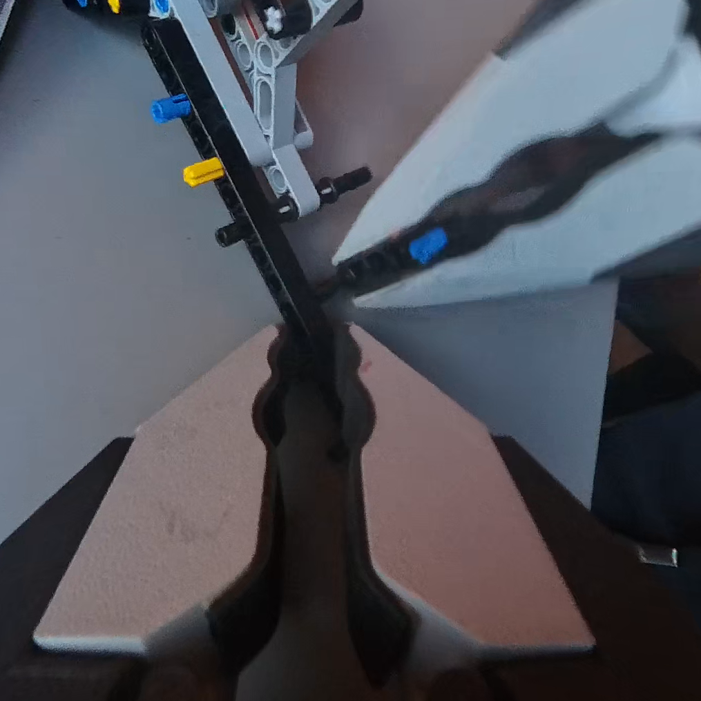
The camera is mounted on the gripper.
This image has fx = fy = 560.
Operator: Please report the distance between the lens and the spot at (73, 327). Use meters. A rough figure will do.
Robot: around 0.13 meters
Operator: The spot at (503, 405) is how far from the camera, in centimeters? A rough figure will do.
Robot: around 20 centimeters
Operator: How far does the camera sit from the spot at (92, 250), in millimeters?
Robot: around 136 millimeters
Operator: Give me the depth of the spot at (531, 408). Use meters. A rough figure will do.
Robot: around 0.20 meters
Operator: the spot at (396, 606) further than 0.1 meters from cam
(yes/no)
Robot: no
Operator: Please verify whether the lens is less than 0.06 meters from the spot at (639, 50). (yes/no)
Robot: no
